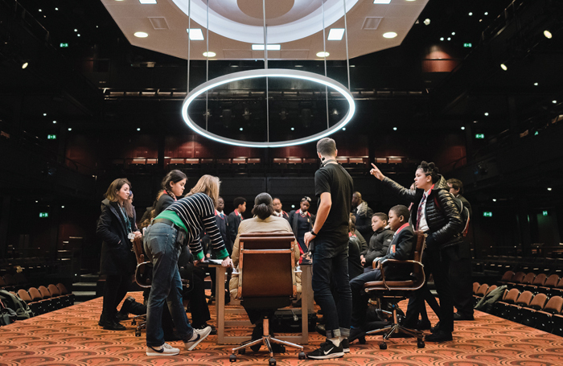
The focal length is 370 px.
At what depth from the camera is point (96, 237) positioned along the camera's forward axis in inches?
618

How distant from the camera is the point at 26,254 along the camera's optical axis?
15273 millimetres

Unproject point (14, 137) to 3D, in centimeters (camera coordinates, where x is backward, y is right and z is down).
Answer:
(-1073, -778, -133)

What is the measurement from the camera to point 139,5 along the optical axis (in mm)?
4949

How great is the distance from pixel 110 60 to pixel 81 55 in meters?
1.39

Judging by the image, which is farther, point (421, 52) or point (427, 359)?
point (421, 52)

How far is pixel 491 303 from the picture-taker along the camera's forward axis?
4.59 m

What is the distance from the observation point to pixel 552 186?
37.0 ft

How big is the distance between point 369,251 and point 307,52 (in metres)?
3.48

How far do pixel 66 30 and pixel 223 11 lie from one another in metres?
12.8

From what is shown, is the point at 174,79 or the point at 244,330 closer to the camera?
the point at 244,330

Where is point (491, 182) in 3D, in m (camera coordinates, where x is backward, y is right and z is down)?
(-11.07, 6.29, -0.02)

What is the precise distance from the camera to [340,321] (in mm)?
2703

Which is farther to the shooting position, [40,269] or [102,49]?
[102,49]

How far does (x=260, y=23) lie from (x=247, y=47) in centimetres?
44

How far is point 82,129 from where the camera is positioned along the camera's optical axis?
53.1ft

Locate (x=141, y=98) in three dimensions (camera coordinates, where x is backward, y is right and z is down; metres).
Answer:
(-13.44, -5.11, -3.08)

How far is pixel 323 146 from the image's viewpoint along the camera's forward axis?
2982 millimetres

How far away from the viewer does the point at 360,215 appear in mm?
5645

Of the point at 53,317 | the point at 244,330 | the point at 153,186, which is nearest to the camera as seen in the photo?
the point at 244,330

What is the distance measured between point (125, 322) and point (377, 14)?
5.10m

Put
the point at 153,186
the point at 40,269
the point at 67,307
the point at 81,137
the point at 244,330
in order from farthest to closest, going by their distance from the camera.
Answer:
the point at 81,137 → the point at 153,186 → the point at 40,269 → the point at 67,307 → the point at 244,330

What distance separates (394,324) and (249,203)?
11800 mm
